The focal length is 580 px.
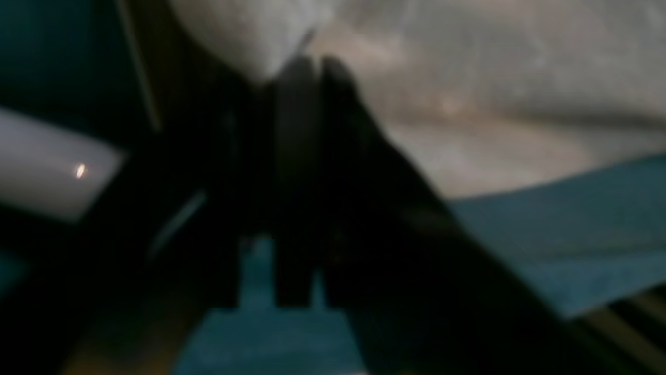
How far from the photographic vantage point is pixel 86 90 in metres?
0.110

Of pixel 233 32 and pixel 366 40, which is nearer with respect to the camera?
pixel 233 32

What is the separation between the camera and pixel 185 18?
0.101 meters

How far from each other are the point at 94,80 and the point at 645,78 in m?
0.131

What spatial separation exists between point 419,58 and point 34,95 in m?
0.081

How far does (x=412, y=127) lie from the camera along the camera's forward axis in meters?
0.136

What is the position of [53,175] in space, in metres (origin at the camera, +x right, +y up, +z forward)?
(-0.047, 0.002, 0.095)

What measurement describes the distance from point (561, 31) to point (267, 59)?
0.077 meters

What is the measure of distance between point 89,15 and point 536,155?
11.0 centimetres

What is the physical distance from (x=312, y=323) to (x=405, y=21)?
7.0 cm

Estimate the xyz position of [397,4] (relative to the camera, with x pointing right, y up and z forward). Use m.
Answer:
(0.014, 0.040, 0.125)

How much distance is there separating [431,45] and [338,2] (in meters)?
0.024

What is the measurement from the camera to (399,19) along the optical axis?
12.6 cm

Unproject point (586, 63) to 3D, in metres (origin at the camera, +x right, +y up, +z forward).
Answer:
(0.061, 0.030, 0.144)

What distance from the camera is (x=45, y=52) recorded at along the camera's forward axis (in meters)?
0.106

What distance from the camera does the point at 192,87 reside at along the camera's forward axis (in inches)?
4.38

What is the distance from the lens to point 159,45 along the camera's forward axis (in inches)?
4.27

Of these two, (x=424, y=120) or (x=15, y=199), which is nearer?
(x=15, y=199)

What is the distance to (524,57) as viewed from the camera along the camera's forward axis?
0.452 ft

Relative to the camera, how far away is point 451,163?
5.58 inches
